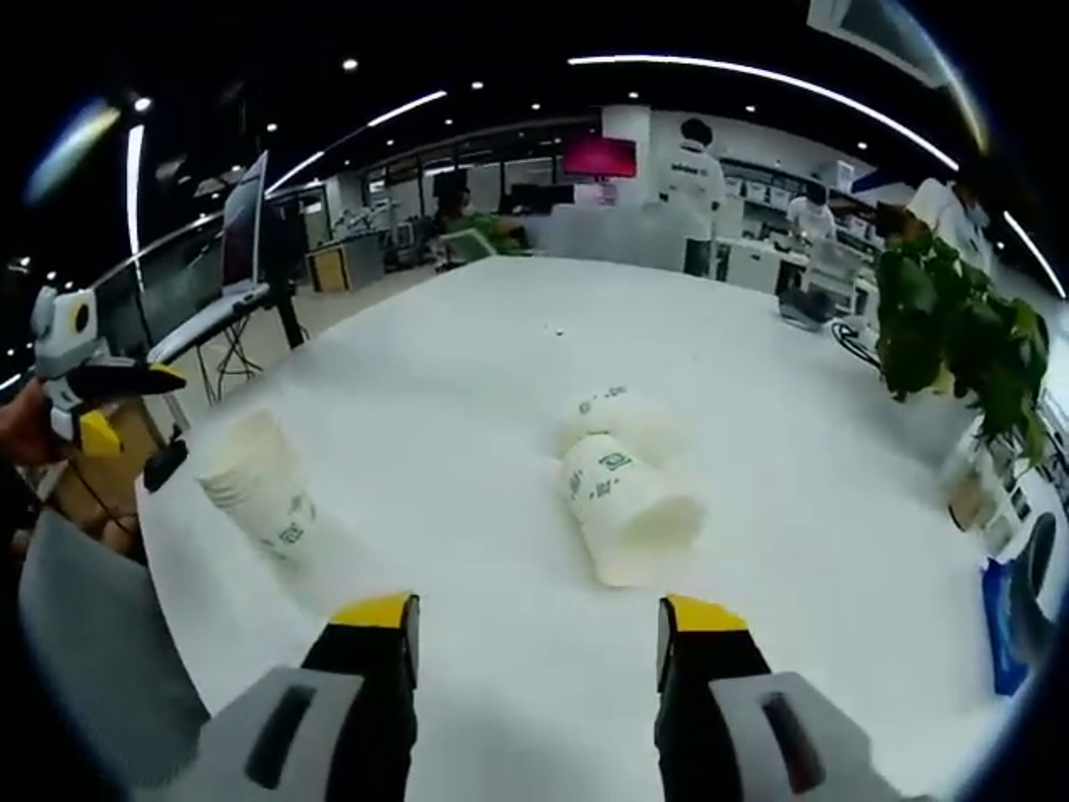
Question: Looking at the cup seen at (640, 522), how wide is it? I need it in inches.
Answer: 2.4 inches

